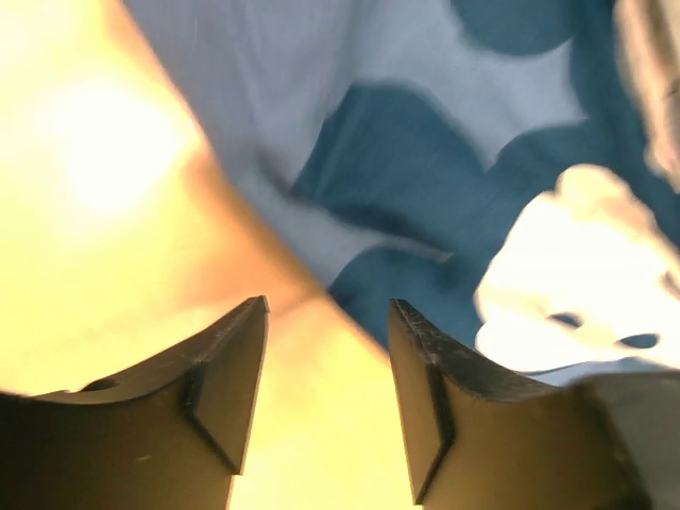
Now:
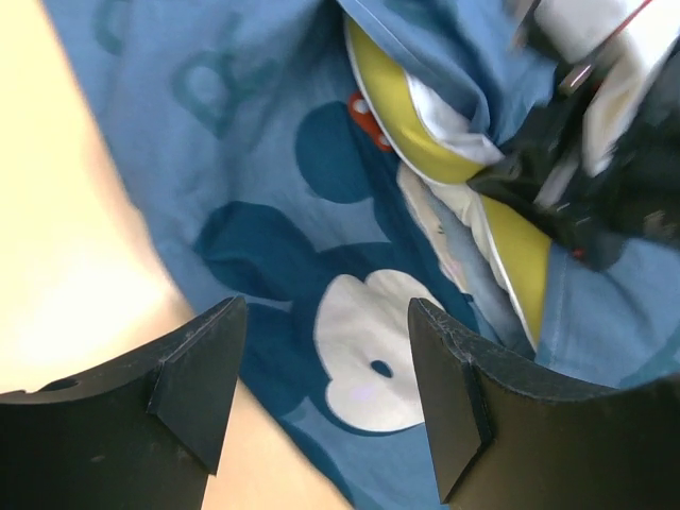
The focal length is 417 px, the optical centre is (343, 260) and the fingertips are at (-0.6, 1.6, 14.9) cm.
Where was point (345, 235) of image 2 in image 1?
[522, 114]
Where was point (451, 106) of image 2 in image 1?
out of view
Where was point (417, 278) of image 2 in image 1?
[618, 173]
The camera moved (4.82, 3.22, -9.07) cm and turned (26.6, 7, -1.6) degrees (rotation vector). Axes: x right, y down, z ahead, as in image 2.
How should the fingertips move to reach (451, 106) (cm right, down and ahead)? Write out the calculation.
Same point in image 1: out of view, so can't triangulate
Depth: about 23.5 cm
Right of the camera = (x - centre x) * depth / focal length = (451 - 343) * 23.5 / 417 = 6.1 cm
Down from the camera = (y - centre y) * depth / focal length = (106 - 260) * 23.5 / 417 = -8.7 cm
From the fingertips = (right, down, depth) - fingertips = (6.1, -8.7, 23.5) - (-0.6, 1.6, 14.9) = (6.7, -10.3, 8.6) cm
If I closed now, would that point be between the fingertips? no
